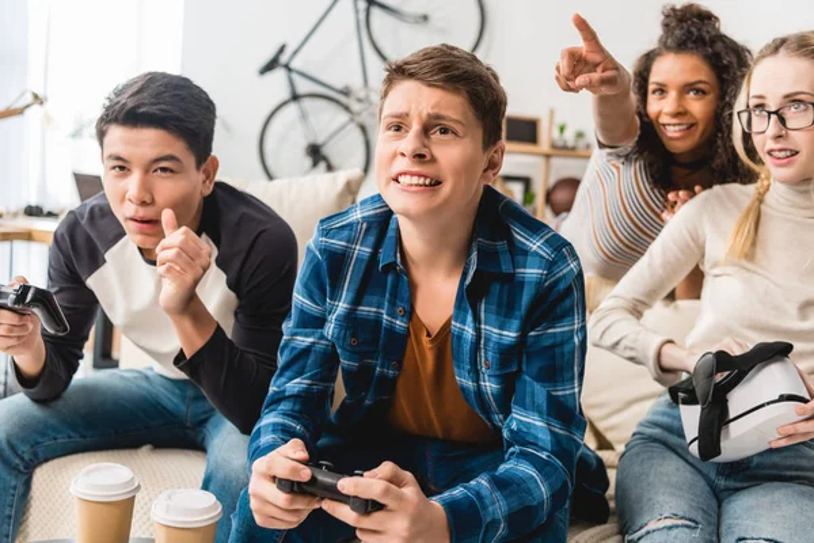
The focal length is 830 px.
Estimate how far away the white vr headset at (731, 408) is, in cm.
121.0
